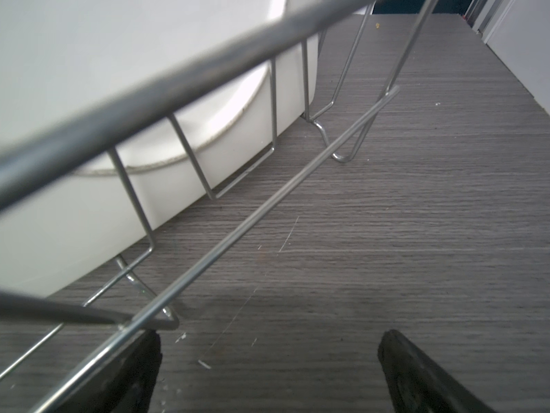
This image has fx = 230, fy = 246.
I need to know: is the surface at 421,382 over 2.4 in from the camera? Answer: Yes.
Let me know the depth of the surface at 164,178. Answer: 4.2 in.
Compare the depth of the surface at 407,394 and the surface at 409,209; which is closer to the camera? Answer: I'd say the surface at 407,394.
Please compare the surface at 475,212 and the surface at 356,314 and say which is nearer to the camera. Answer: Closer: the surface at 356,314
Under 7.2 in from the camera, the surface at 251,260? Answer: Yes.
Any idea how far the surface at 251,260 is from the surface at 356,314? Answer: 2.6 in
